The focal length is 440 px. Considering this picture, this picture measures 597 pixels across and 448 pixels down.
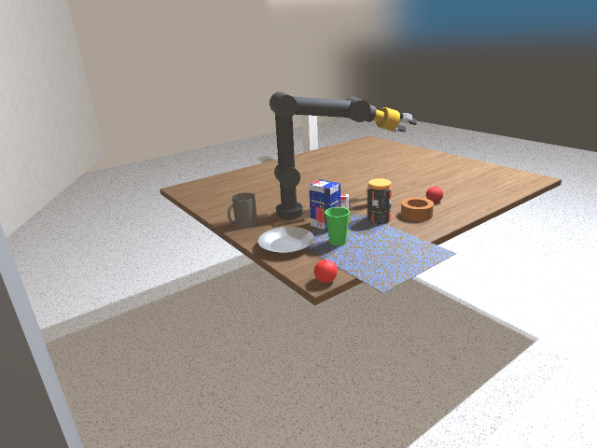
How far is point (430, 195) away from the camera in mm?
1715

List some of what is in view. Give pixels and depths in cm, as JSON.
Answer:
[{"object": "plate", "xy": [285, 239], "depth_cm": 150.1}, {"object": "box", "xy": [323, 201], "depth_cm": 151.7}, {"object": "mug", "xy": [243, 210], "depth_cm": 157.9}]

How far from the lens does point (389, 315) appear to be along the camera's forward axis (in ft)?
7.936

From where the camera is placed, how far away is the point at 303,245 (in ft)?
4.759

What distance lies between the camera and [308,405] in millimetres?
1880

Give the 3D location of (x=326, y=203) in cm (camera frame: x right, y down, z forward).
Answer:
(9.5, -6.9, 151.4)

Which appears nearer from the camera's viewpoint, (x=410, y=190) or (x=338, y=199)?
(x=338, y=199)

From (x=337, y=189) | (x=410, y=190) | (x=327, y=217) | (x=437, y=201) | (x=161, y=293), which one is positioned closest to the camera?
(x=327, y=217)

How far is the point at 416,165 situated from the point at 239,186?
0.879m

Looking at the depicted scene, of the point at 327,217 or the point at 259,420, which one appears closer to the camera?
the point at 327,217

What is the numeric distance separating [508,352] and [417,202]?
1004mm

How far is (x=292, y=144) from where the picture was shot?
157.6 centimetres

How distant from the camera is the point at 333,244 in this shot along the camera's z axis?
1449 millimetres

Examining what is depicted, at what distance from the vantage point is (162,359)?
218.4 centimetres

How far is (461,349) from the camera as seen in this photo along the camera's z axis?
214.4 centimetres

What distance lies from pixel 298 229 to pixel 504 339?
53.02 inches

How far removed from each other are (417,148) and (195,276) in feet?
5.274

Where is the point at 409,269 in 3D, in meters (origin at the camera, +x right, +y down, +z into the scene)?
(0.326, 0.133, 1.293)
